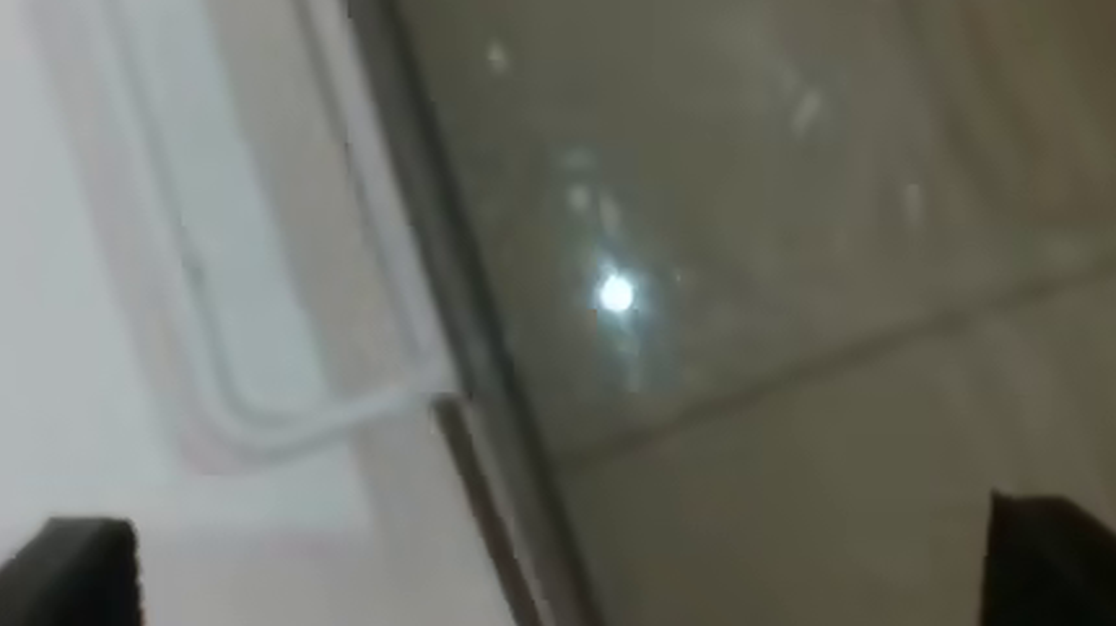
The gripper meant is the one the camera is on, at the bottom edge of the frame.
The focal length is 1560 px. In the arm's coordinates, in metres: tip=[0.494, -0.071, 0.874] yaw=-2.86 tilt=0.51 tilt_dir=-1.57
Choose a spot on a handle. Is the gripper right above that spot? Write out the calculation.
Handle: at (351, 87)
Going straight down, the gripper lands at: (403, 455)
Offset right in the picture ~ -0.010 m
Offset up in the picture ~ 0.064 m
Picture right, in the arm's axes = (cos(yaw), sin(yaw)) = (cos(-2.86), sin(-2.86)) = (-0.961, -0.278)
Picture up, in the arm's axes = (-sin(yaw), cos(yaw)) = (0.278, -0.961)
Move = offset right * picture right + offset up * picture up = -0.010 * (-0.961, -0.278) + 0.064 * (0.278, -0.961) = (0.027, -0.059) m
Goal = tip + move = (0.494, -0.071) + (0.027, -0.059) = (0.521, -0.130) m
Length of the move = sqrt(0.027**2 + (-0.059)**2) = 0.065 m
Lined up (within 0.02 m)? 0.065 >= 0.02, so no
